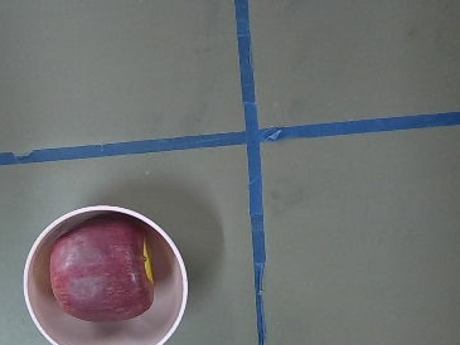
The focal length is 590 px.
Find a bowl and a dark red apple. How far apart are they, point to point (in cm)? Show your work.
Bowl: at (117, 343), depth ≈ 45.2 cm
Dark red apple: at (101, 275), depth ≈ 40.1 cm
Gap in the image plane ≈ 5.8 cm
Depth gap = 45.2 - 40.1 = 5.1 cm
Total distance = √(gap in the image plane² + depth gap²) = √(5.8² + 5.1²) = 7.7 cm
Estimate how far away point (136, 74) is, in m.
0.45
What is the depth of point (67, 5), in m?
0.44
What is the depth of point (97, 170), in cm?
46.5
